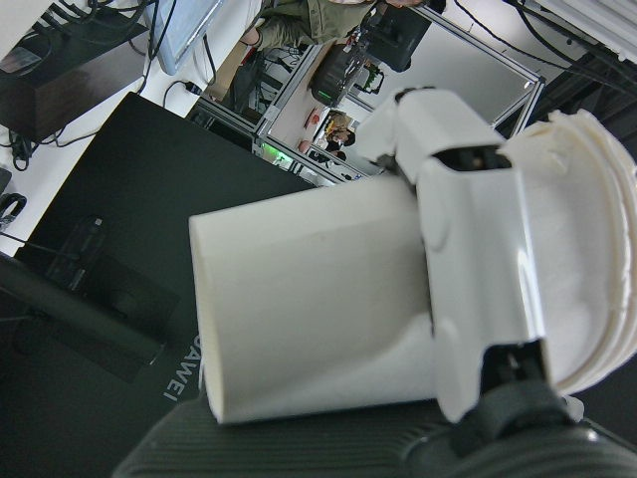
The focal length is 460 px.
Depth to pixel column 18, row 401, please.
568 millimeters
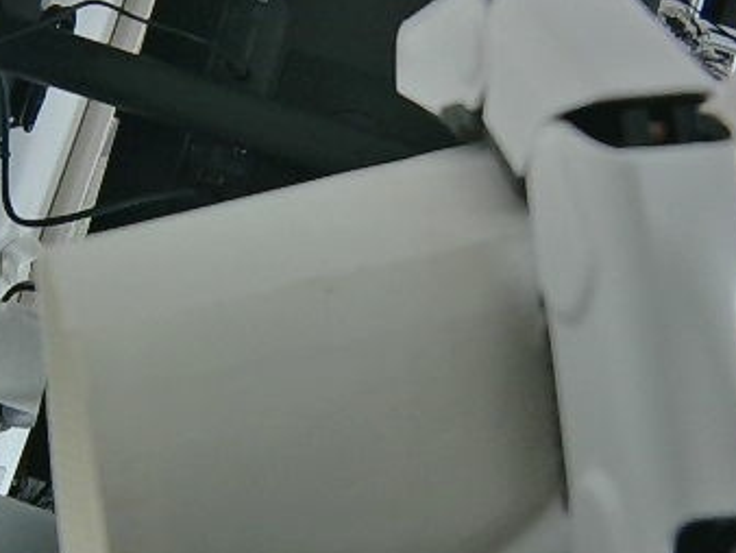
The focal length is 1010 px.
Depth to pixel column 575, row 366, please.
91 millimeters
